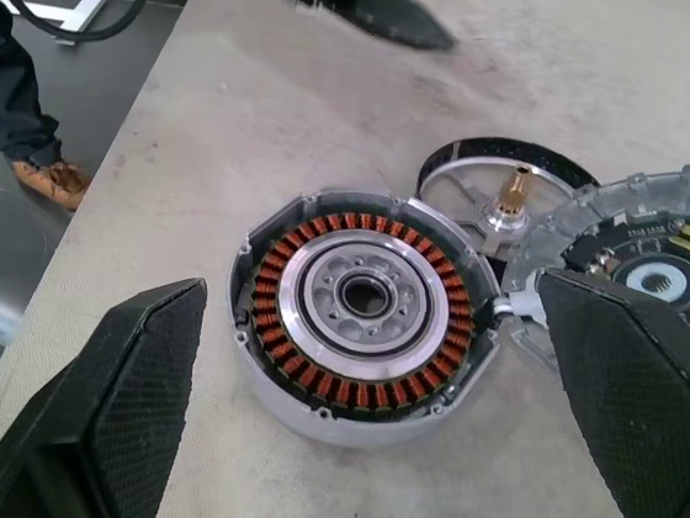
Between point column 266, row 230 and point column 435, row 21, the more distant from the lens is point column 435, row 21.
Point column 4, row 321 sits 310 mm from the camera.
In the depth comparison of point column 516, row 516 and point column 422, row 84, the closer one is point column 516, row 516.
